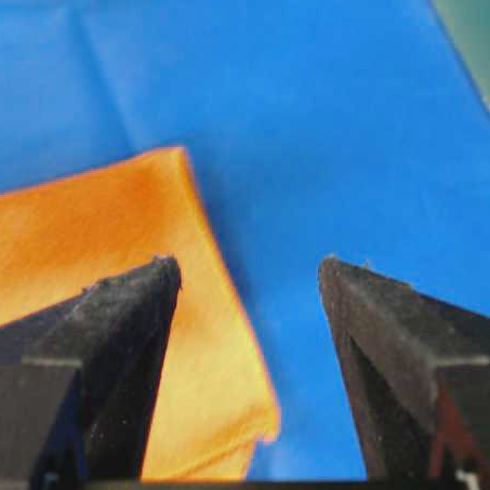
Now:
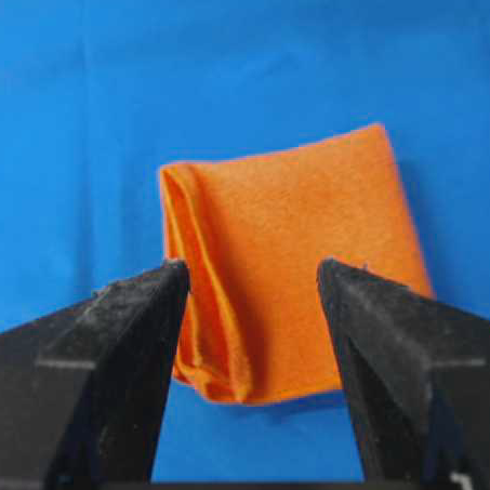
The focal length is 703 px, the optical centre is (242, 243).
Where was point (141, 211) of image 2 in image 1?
out of view
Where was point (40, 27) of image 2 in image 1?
out of view
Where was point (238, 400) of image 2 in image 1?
out of view
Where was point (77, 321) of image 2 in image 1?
on the gripper
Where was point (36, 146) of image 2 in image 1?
out of view
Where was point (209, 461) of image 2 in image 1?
out of view
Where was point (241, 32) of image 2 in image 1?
out of view
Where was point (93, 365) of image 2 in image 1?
on the gripper
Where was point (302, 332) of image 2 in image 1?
out of view
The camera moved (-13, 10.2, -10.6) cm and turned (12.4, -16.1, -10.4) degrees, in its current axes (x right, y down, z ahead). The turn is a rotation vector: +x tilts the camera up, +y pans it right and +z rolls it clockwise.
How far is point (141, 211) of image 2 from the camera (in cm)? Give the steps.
In image 1: out of view, so can't triangulate
Estimated depth ≈ 42.9 cm
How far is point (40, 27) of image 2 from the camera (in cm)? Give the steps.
In image 1: out of view, so can't triangulate
Estimated depth ≈ 52.8 cm
